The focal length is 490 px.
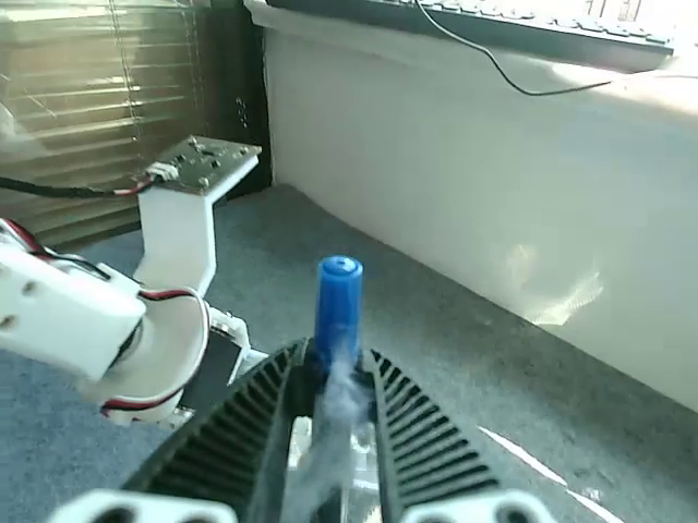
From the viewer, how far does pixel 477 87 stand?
49.1 centimetres

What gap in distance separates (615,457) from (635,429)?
41 millimetres

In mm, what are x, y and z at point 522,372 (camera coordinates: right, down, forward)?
(161, 110, 493)

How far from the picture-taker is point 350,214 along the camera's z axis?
2.344ft

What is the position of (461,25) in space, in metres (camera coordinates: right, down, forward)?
(0.089, -0.211, 0.441)

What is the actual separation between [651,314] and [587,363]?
0.083m

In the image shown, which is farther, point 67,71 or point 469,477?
point 67,71

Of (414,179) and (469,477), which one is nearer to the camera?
(469,477)

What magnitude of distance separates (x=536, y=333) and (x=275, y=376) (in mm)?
482

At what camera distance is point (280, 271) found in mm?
619

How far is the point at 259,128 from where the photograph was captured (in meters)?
0.767

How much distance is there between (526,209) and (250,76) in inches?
17.91

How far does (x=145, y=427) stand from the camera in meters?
0.419

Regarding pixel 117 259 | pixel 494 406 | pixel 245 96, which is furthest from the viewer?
pixel 245 96

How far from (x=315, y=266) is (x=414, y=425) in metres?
0.538

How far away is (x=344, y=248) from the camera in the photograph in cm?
66.8

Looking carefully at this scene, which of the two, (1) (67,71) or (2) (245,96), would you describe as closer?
(1) (67,71)

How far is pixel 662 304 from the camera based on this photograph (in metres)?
0.447

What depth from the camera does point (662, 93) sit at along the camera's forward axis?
1.184 feet

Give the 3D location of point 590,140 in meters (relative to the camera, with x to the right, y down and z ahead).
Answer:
(0.201, -0.108, 0.434)

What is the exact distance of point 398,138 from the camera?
0.594m

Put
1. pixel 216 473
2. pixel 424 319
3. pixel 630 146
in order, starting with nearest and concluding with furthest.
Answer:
pixel 216 473
pixel 630 146
pixel 424 319

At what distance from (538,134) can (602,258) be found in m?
0.133
